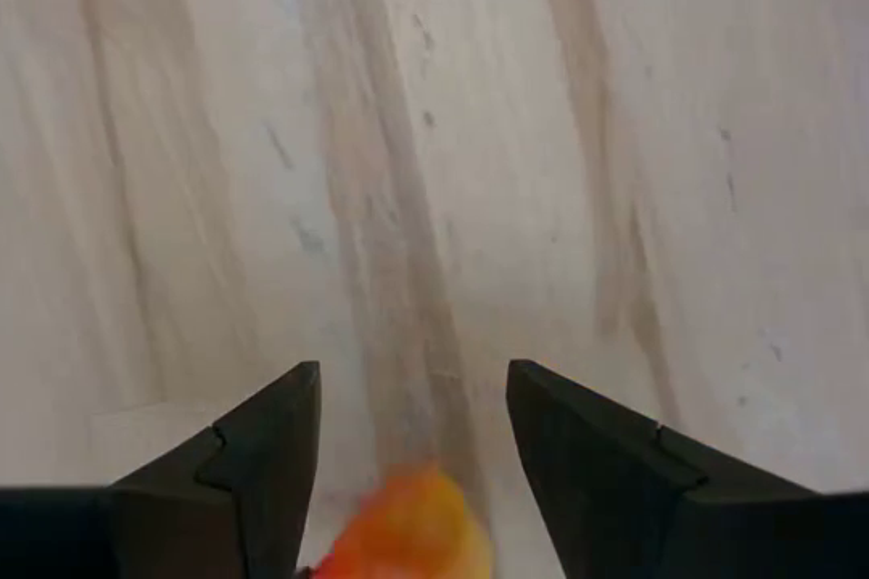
How far off are the gripper fingertips from the red-orange fruit located at (399, 523) (cm)? No need to be exact. Answer in JSON.
Answer: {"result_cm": 3}
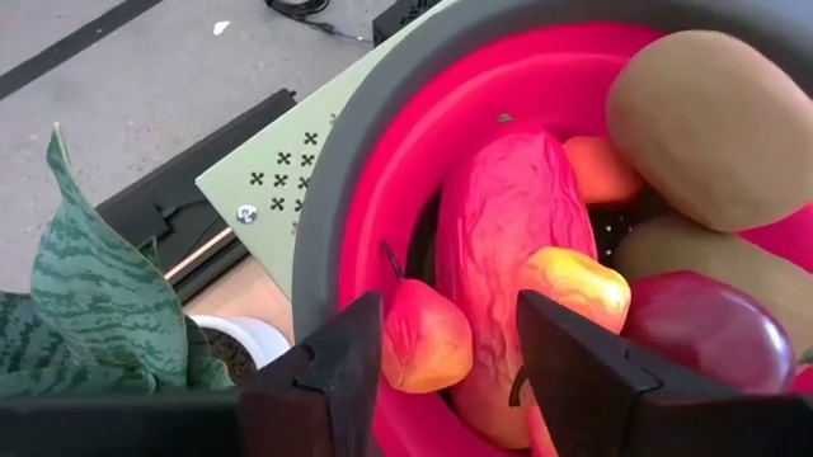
How far off are the gripper fingertips from the fruit located at (534, 241) (cm)? No need to be exact. Answer in JSON.
Answer: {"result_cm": 4}
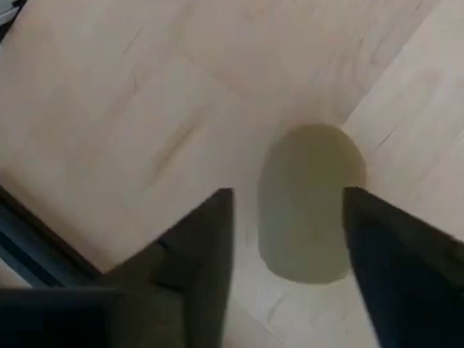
How far off are the gripper fingertips from the brownish-green oval fruit located at (310, 204) (cm)? No need to be exact. Answer in JSON.
Answer: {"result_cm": 8}
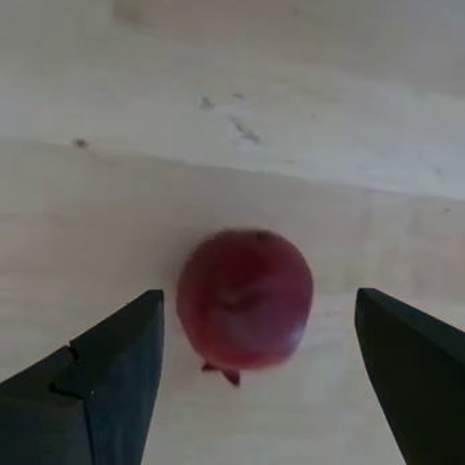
How far off are the gripper fingertips from the dark red round fruit located at (245, 298) (cm)? No need to be exact. Answer in JSON.
Answer: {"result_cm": 2}
